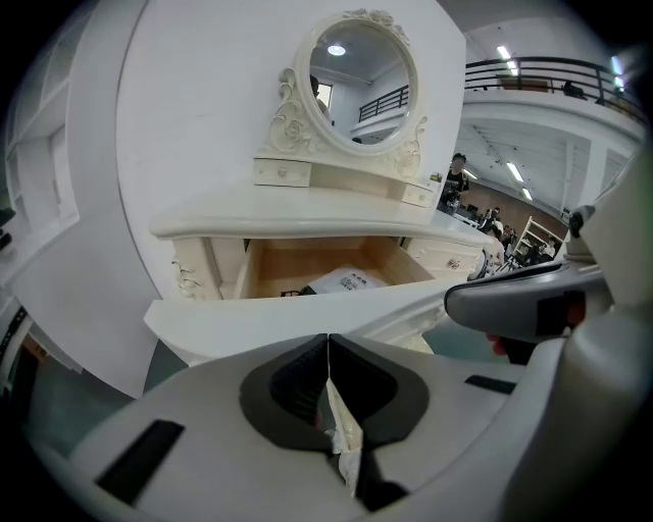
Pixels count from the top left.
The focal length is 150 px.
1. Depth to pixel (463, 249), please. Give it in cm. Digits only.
37.1
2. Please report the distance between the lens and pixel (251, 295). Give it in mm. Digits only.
212
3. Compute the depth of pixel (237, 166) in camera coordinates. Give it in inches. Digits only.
18.1
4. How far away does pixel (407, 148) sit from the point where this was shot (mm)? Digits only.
544
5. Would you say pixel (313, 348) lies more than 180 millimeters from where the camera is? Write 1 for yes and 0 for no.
0
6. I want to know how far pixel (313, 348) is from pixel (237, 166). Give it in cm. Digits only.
63.2
